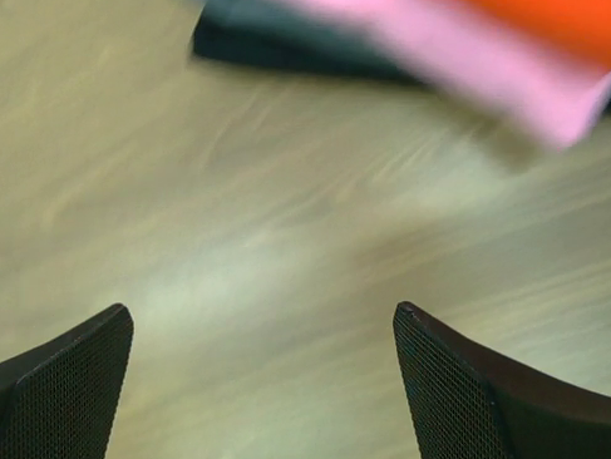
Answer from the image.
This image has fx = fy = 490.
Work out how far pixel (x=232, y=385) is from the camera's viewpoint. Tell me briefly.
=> About 0.330 m from the camera.
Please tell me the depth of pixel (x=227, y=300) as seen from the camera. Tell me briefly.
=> 0.330 m.
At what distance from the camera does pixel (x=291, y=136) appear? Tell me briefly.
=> 0.319 m, roughly.
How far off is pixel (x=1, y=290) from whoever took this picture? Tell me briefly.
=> Looks like 0.372 m.
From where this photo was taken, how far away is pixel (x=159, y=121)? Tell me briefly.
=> Roughly 0.339 m.
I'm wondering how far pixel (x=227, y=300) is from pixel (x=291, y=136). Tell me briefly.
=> Best guess: 0.117 m.
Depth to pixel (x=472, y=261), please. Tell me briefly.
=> Roughly 0.296 m.
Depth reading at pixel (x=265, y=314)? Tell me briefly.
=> Close to 0.324 m.
